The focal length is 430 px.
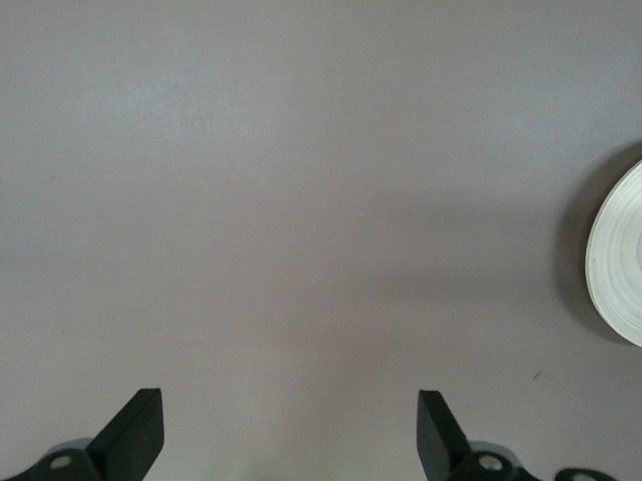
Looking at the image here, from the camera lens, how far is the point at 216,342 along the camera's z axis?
63.6cm

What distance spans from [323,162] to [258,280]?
189 mm

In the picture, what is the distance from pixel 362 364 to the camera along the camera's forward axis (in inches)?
25.33

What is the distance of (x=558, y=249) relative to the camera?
60.9 centimetres

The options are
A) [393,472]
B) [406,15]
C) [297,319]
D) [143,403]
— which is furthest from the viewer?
[393,472]

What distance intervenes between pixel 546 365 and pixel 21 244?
788 mm

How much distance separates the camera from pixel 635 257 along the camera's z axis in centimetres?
59.2

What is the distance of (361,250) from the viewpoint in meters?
0.608

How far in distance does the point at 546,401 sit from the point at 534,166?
358 millimetres

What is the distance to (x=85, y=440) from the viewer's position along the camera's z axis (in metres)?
0.671

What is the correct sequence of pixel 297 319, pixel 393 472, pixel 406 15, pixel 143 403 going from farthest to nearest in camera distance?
pixel 393 472 → pixel 297 319 → pixel 406 15 → pixel 143 403

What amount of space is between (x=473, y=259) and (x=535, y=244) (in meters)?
0.088

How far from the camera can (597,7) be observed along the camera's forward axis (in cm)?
54.7

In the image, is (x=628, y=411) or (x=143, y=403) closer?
(x=143, y=403)

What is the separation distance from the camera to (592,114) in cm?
57.2

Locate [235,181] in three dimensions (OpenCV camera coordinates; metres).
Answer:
(-0.117, -0.080, 0.589)

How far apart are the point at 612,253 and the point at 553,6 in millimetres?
331

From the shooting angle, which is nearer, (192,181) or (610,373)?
(192,181)

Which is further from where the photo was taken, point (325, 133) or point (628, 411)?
point (628, 411)

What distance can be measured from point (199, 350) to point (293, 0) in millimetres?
497

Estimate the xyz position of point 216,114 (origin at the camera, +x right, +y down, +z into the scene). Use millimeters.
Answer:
(-138, -166, 572)

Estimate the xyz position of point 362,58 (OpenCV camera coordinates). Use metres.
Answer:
(0.053, -0.232, 0.558)

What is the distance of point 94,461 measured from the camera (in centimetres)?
11.2
